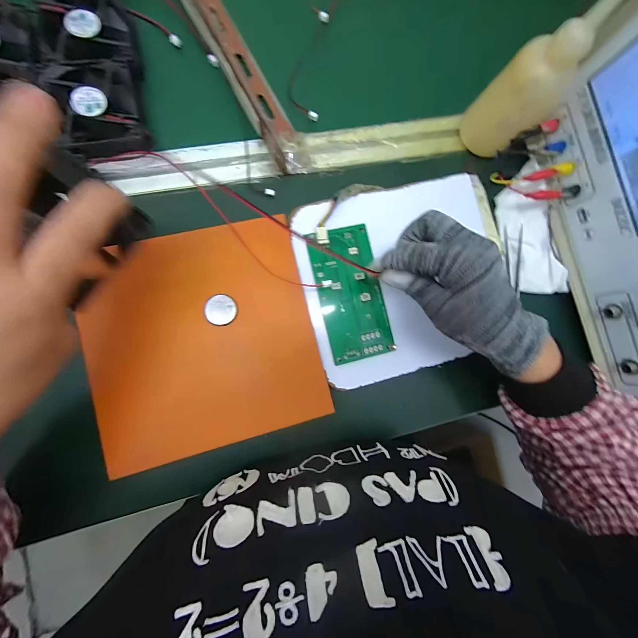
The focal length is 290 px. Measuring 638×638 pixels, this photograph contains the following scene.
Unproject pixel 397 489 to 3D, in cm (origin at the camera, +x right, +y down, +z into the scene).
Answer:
(5.7, 12.4, 20.8)

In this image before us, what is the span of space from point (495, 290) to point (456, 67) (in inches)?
18.92

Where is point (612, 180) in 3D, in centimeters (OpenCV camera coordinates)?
(28.2, -13.3, 27.4)

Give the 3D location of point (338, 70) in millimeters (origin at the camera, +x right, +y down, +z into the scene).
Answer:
(32, -412, 474)

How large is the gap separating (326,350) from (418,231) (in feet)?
0.448

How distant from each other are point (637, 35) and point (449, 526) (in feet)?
1.358

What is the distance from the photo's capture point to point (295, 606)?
160mm

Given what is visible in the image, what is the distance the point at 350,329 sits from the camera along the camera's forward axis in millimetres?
289

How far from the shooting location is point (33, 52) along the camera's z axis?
267 mm

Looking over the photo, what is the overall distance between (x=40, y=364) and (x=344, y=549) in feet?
0.680

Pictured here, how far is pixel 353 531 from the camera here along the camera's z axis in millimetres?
187

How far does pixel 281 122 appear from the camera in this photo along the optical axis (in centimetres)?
32.0

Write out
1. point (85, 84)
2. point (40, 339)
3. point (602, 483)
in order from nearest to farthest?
point (40, 339) → point (602, 483) → point (85, 84)

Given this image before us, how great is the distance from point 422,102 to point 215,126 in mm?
372

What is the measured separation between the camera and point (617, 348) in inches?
11.91

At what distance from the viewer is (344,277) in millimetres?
289

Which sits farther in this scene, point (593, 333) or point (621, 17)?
point (593, 333)

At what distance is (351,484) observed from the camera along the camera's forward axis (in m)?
0.210

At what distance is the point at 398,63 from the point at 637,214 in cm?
42.0

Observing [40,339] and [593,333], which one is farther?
[593,333]

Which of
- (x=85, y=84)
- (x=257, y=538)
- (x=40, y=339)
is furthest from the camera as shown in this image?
(x=85, y=84)

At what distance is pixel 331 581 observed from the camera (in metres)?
0.170

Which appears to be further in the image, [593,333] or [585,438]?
[593,333]
